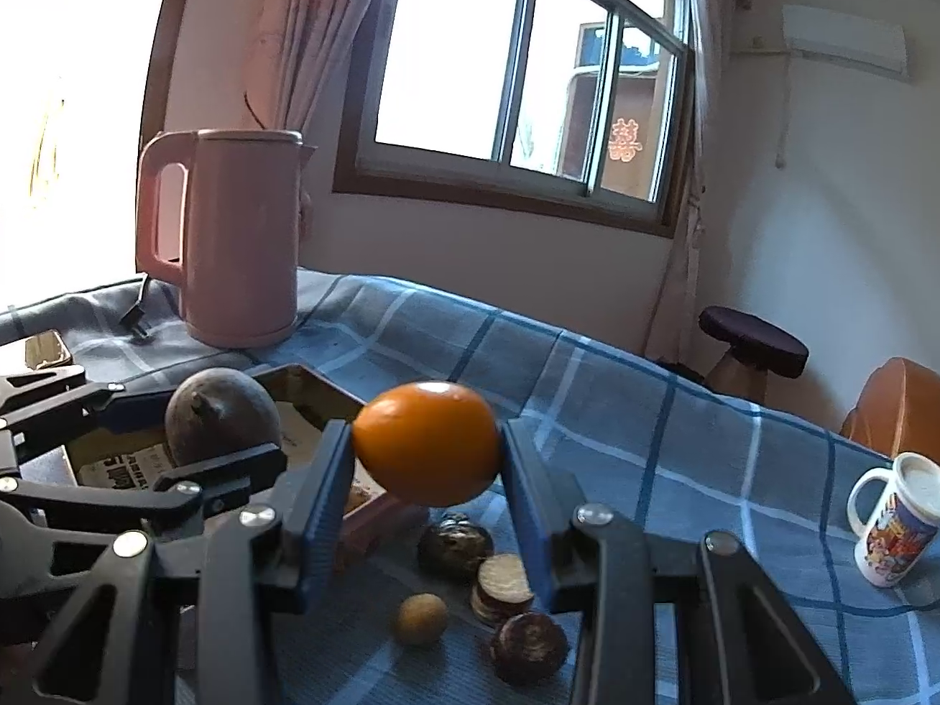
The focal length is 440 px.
By true physical size, the smaller of the orange seen at [426, 443] and the pink kettle is the orange.
If the robot picked up the pink kettle, it would carry it to the orange seen at [426, 443] by moving it to the right in the frame.
Sliding the pink kettle over to the orange seen at [426, 443] would move it in the image in this vertical direction: down.
